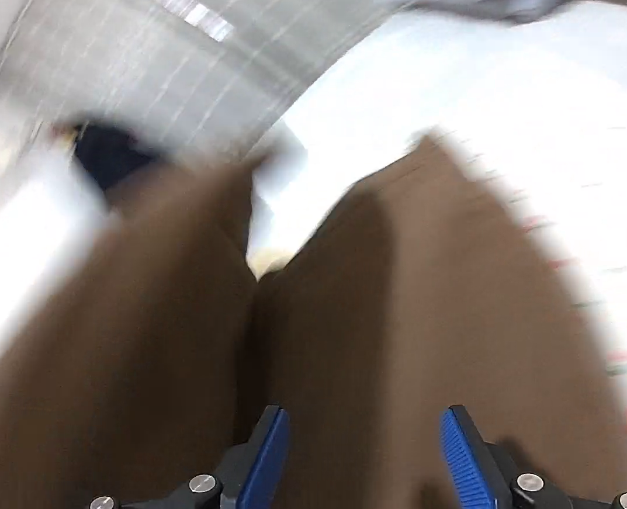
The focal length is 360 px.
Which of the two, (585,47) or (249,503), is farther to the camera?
(585,47)

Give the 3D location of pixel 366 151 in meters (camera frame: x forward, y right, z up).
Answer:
(0.408, 0.059, 0.122)

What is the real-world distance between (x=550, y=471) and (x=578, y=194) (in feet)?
0.56

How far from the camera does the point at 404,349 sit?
133 mm

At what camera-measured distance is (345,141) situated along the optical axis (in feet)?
1.54

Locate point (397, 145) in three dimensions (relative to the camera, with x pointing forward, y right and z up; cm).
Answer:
(36.3, 8.5, 11.8)

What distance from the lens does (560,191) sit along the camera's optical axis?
18.6 cm

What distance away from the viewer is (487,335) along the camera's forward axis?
0.12m

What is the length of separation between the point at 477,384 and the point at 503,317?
2.8cm

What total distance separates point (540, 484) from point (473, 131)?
295 millimetres

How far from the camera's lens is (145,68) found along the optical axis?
1.75 meters

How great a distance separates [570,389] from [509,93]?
0.906ft

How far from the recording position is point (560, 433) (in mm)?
84

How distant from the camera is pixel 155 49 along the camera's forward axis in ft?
5.57

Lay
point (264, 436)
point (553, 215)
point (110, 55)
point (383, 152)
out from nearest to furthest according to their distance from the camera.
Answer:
1. point (264, 436)
2. point (553, 215)
3. point (383, 152)
4. point (110, 55)

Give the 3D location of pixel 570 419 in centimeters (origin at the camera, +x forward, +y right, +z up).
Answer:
(8.5, 8.3, -5.1)

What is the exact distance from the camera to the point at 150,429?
130mm

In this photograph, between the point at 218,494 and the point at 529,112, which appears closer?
the point at 218,494

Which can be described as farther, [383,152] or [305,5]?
[305,5]

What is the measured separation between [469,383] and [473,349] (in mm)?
13

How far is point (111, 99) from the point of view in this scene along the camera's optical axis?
1815 millimetres

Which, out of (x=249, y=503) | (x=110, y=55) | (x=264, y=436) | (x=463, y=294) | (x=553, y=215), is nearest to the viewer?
(x=249, y=503)

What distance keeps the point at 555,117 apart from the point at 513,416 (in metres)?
0.23
